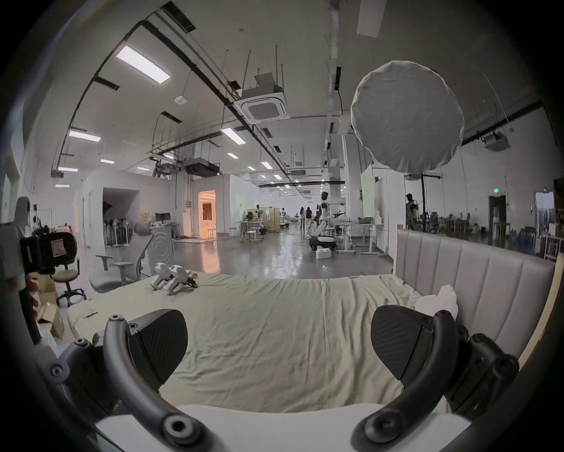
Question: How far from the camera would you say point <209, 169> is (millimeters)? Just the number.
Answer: 6834

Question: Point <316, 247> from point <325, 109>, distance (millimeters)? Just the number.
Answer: 5073

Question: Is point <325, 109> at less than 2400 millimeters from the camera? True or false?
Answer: false

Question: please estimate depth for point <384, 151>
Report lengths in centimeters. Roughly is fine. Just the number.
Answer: 102

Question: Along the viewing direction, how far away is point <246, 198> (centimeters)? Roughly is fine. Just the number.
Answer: 788

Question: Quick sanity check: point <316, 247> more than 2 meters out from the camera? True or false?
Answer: true

